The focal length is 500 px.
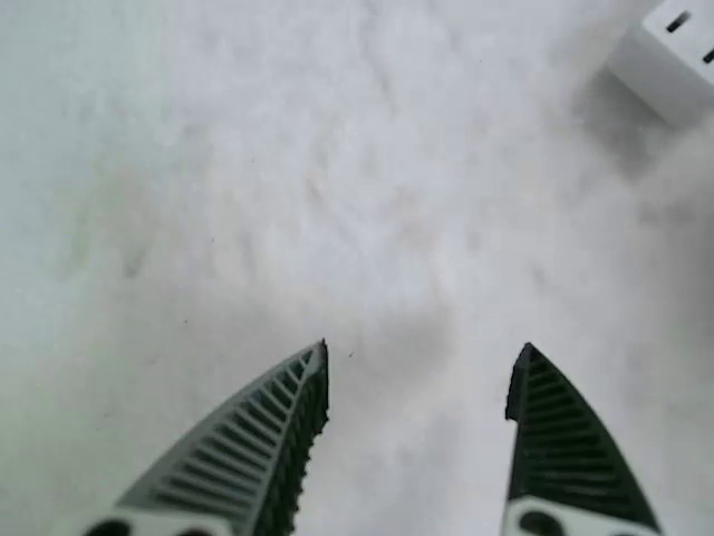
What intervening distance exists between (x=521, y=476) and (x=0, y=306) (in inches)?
7.69

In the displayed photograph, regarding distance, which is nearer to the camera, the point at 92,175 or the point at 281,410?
the point at 281,410

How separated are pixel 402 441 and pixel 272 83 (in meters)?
0.128

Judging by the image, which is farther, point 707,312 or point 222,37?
point 222,37

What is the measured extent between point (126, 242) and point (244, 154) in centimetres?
5.4

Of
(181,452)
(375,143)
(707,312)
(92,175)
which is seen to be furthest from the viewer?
(92,175)

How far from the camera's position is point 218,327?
6.75 inches

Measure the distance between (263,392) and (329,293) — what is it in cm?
6.3

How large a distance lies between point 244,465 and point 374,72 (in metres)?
0.132

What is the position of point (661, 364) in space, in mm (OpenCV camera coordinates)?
(85, 27, 141)

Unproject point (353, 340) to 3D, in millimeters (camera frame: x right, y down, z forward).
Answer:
(-1, 23, 161)

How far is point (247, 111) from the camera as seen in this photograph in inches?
7.03

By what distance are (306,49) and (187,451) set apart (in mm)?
139

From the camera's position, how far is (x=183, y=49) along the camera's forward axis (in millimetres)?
187

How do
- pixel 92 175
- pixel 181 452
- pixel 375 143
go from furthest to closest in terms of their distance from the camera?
pixel 92 175, pixel 375 143, pixel 181 452

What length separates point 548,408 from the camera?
0.331ft

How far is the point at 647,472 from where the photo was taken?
139 millimetres

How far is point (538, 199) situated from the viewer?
15.4 centimetres

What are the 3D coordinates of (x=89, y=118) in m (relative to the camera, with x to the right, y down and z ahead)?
(-0.101, -0.056, 0.192)

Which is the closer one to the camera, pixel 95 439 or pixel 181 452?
pixel 181 452

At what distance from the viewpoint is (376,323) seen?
160 millimetres

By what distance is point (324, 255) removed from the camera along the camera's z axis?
0.166 metres

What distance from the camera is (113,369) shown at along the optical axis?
17.8 cm
